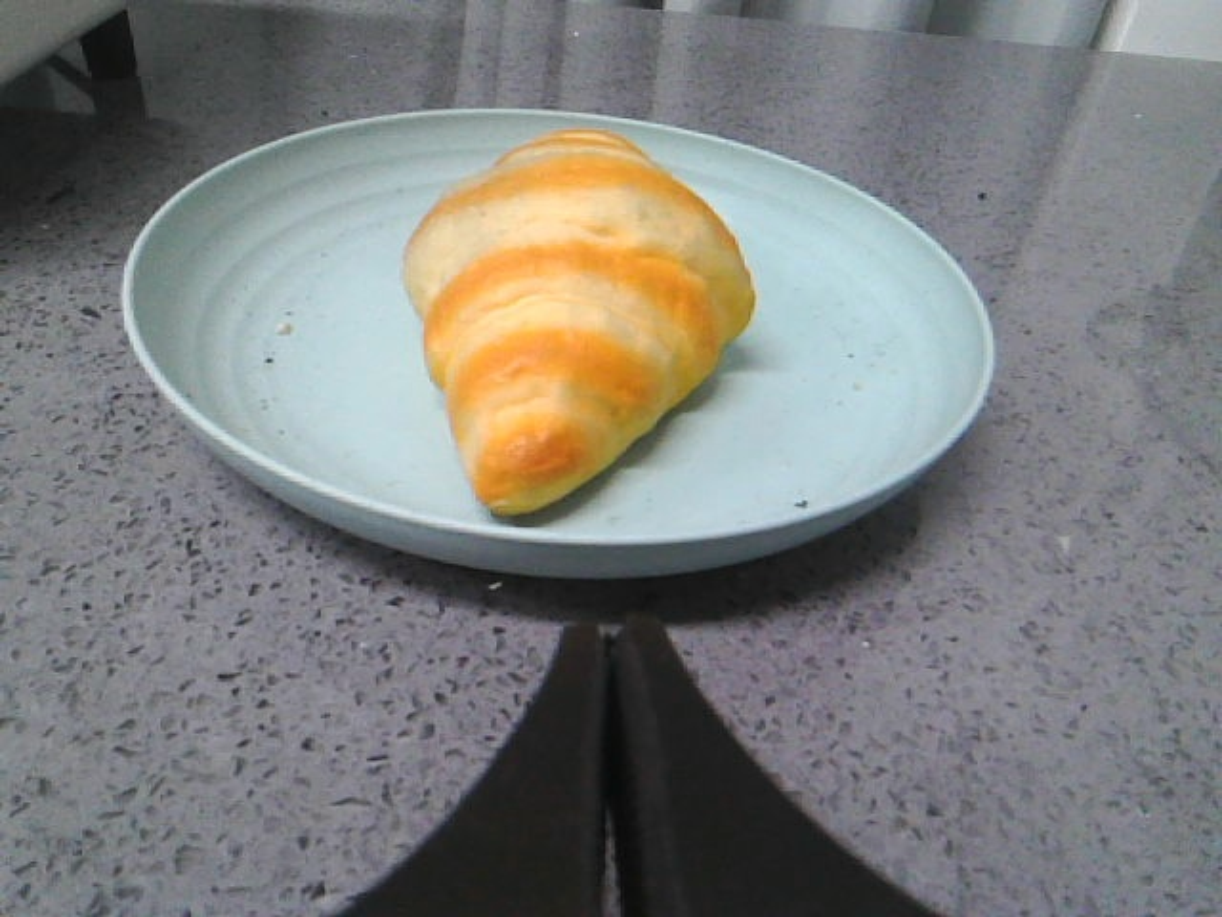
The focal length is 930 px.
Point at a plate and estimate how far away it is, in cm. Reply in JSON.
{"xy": [273, 325], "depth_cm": 23.4}
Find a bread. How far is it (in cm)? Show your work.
Position in the image: (579, 287)
Opposite edges: (440, 385), (713, 210)
Size in the image = √((713 - 440)² + (385 - 210)²) = 324 px
Actual size ≈ 7.4 cm
Depth = focal length × actual size / size in the image = 930 × 7.4 / 324 = 21.2 cm
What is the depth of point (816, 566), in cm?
19.1
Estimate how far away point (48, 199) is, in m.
0.285
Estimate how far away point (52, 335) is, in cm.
22.9
